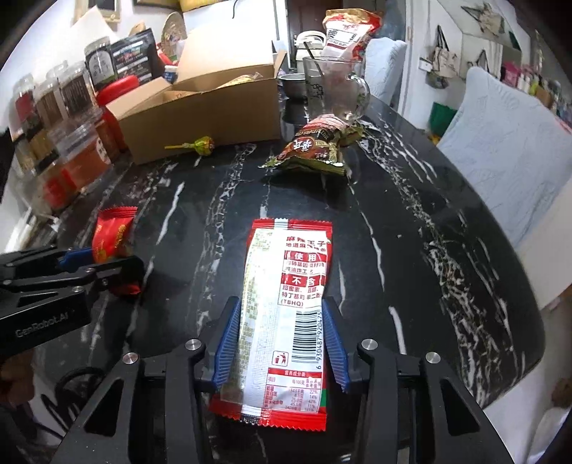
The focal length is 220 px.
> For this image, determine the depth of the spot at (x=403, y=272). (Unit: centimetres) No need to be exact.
Close to 14 cm.
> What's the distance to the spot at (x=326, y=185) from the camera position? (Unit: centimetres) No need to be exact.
Its depth is about 21 cm.
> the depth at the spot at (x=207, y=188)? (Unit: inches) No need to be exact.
Approximately 9 in.
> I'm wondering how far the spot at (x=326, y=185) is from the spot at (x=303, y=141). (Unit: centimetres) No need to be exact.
The distance is about 5 cm.
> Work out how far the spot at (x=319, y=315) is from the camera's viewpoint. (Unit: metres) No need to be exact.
That's 0.11 m.
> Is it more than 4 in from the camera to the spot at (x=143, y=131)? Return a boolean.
true
